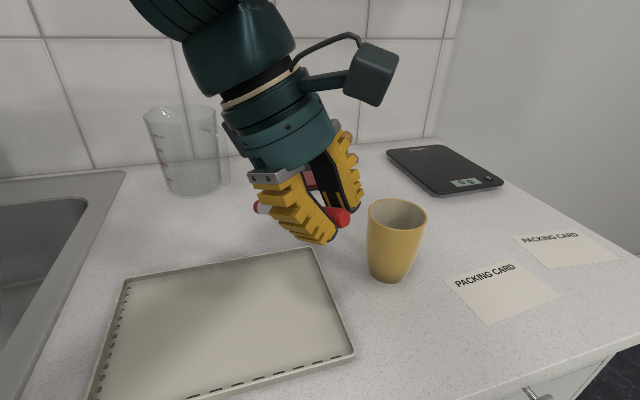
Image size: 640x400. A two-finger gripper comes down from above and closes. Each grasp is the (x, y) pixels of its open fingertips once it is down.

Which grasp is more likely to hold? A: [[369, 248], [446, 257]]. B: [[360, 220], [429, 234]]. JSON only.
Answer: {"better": "B", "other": "slips"}

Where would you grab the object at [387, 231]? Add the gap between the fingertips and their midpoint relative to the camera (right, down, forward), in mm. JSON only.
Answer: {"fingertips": [[358, 225], [429, 240]], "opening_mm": 90, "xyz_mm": [94, 42, 397]}

